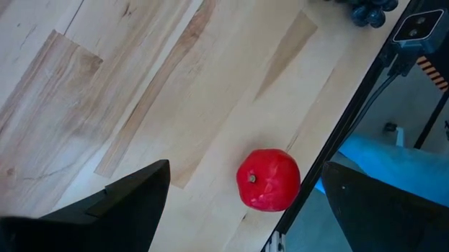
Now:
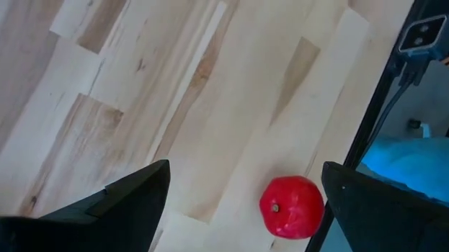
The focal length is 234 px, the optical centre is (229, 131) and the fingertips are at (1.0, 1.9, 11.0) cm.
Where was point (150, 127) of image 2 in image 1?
[131, 82]
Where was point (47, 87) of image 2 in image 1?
[15, 16]
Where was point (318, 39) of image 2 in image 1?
[317, 16]
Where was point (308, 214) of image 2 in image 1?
[285, 186]
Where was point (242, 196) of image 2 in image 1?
[220, 166]
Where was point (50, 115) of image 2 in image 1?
[16, 49]
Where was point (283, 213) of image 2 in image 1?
[259, 184]
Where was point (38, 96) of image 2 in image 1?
[3, 25]
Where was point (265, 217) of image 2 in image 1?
[241, 187]
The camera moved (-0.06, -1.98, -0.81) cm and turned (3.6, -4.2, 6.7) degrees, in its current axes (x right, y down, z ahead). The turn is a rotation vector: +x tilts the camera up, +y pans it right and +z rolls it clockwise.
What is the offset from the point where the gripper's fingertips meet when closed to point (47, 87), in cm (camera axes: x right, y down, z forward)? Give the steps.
In image 1: (15, 16)
Lens distortion: small
Without the rotation = (15, 16) rotated by (-3.6, 4.2, -6.7) degrees = (39, 62)
Disparity in y = 62 - 87 = -25 px
Pixels from centre = 62 - 131 = -69 px
Depth = (focal length × move down - pixels from centre × move ahead) / disparity = (234 × (-1.98) - (-69) × (-0.81)) / (-25) = (-463.32 - 55.89) / (-25) = -519.21 / (-25) = 20.8 cm
Right of the camera ≈ -16.4 cm
Down from the camera ≈ -4.0 cm
From the fingertips = (right, down, depth) - fingertips = (-16.4, -4.0, 20.8) - (1.0, 1.9, 11.0) = (-17.4, -5.9, 9.8) cm
Between the fingers? no
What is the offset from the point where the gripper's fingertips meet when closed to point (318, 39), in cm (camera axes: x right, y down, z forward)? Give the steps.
In image 1: (317, 16)
Lens distortion: small
Without the rotation = (317, 16) rotated by (-3.6, 4.2, -6.7) degrees = (321, 20)
Disparity in y = 20 - 39 = -19 px
Pixels from centre = 20 - 131 = -111 px
Depth = (focal length × move down - pixels from centre × move ahead) / disparity = (234 × (-1.98) - (-111) × (-0.81)) / (-19) = (-463.32 - 89.91) / (-19) = -553.23 / (-19) = 29.1 cm
Right of the camera ≈ 11.2 cm
Down from the camera ≈ -11.6 cm
From the fingertips = (right, down, depth) - fingertips = (11.2, -11.6, 29.1) - (1.0, 1.9, 11.0) = (10.2, -13.5, 18.1) cm
Between the fingers? no
